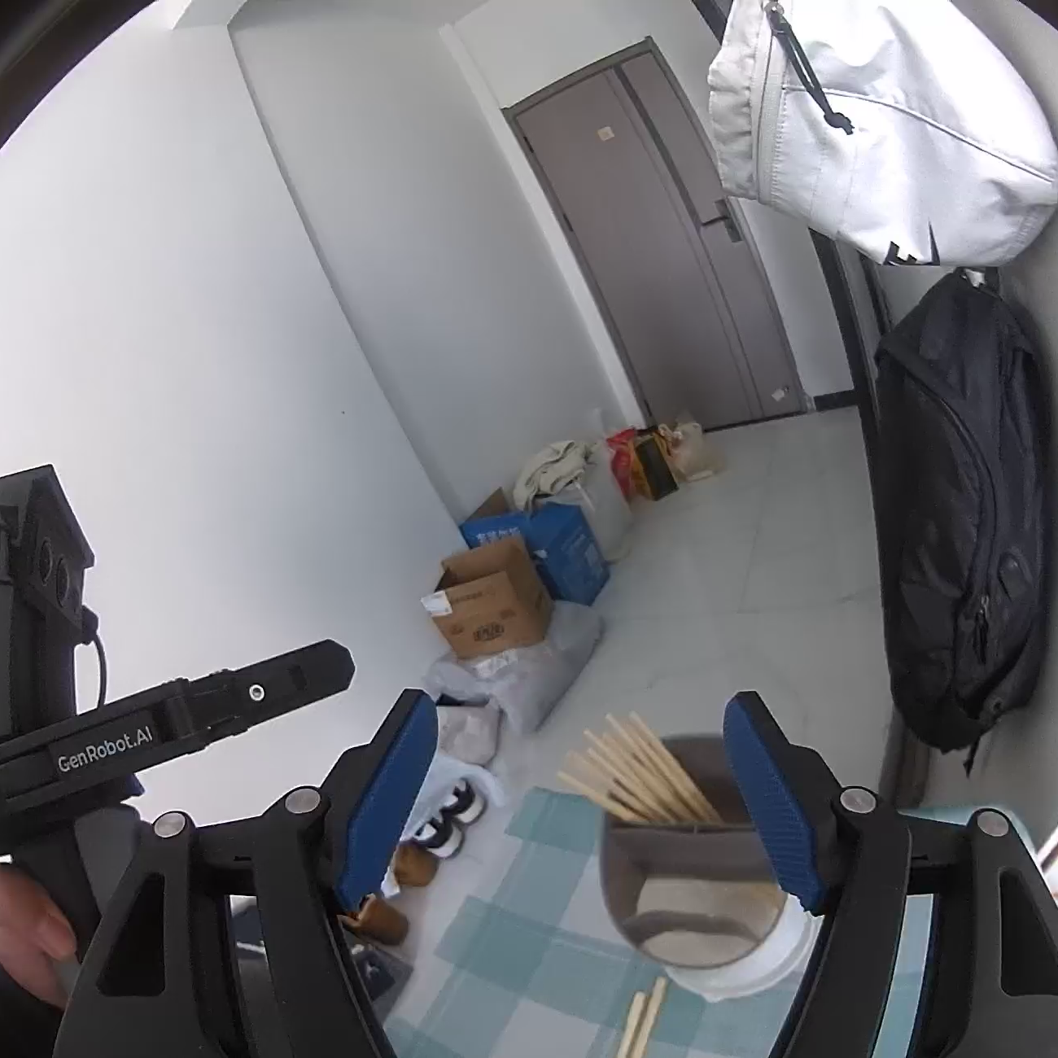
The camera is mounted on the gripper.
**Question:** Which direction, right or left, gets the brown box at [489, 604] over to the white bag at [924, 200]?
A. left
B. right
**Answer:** B.

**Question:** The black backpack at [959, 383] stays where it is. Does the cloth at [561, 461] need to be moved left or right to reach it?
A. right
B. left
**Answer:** A.

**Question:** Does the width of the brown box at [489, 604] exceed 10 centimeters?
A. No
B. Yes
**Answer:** B.

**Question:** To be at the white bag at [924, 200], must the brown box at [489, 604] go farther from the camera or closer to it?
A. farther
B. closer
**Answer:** B.

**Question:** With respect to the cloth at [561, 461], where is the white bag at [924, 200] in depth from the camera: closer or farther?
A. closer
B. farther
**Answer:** A.

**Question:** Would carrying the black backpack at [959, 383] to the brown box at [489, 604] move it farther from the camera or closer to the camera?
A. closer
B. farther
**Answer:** B.

